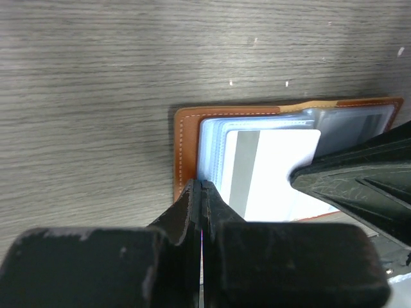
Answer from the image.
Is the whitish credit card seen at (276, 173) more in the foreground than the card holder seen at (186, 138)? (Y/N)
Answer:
N.
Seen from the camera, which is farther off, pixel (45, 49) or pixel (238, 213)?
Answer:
Pixel (238, 213).
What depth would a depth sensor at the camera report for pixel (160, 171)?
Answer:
145 millimetres.
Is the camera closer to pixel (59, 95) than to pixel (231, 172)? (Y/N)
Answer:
Y.
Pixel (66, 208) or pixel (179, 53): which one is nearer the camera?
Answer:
Pixel (179, 53).
